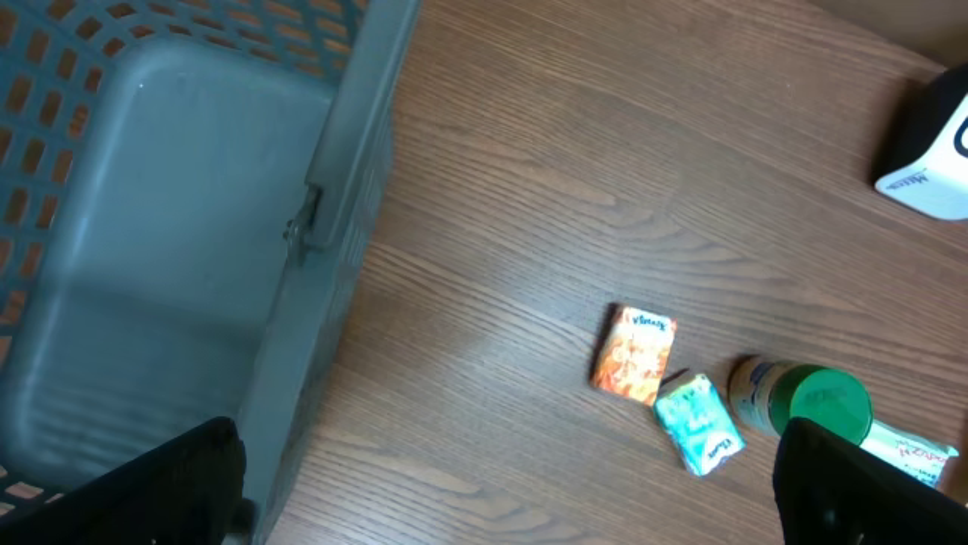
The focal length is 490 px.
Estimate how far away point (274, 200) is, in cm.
39.7
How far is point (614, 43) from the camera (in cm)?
45.2
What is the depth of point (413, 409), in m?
0.427
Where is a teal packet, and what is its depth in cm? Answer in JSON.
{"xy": [690, 409], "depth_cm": 41.3}
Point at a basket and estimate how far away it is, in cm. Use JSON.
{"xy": [197, 135], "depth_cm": 39.5}
